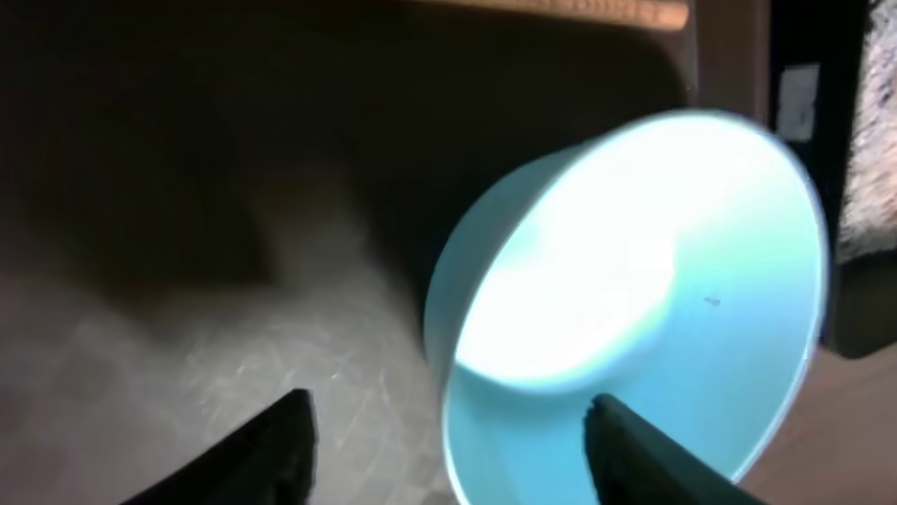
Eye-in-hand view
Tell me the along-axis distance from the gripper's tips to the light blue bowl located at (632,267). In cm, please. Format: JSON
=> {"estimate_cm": 6.4}
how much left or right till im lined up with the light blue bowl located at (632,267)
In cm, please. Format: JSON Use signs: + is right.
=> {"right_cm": 6.1}
